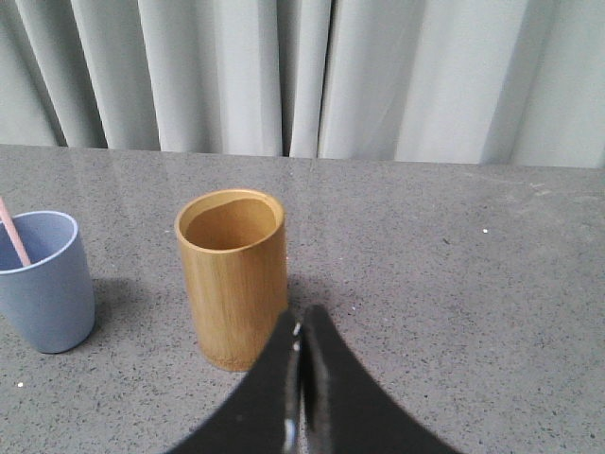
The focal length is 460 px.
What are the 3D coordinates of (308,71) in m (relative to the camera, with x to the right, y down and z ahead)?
(0.012, -0.192, 0.621)

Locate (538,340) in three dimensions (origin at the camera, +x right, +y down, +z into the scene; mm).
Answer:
(209, 109, 410)

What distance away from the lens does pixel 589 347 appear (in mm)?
404

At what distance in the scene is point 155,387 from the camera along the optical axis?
1.223 feet

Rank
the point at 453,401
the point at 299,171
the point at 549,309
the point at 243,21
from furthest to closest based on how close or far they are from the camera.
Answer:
1. the point at 299,171
2. the point at 243,21
3. the point at 549,309
4. the point at 453,401

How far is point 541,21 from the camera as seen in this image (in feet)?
1.928

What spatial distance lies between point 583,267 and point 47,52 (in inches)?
28.27

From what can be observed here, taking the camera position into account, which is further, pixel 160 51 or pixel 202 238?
pixel 160 51

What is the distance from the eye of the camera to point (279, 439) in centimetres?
6.3

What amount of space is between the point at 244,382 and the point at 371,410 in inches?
0.88

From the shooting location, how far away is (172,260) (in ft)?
1.642

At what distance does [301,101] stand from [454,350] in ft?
1.284

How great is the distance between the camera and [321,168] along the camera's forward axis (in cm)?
66.3

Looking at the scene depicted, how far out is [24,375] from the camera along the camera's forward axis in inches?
15.09

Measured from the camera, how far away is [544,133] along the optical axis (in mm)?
681

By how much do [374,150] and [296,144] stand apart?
121mm

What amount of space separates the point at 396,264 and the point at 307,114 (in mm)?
269

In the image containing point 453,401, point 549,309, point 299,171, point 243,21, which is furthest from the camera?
point 299,171

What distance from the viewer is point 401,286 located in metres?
0.468

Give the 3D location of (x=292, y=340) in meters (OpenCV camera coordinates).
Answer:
(-0.001, 0.025, 0.094)

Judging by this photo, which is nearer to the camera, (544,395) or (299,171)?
(544,395)

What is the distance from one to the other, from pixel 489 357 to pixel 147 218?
0.400 meters
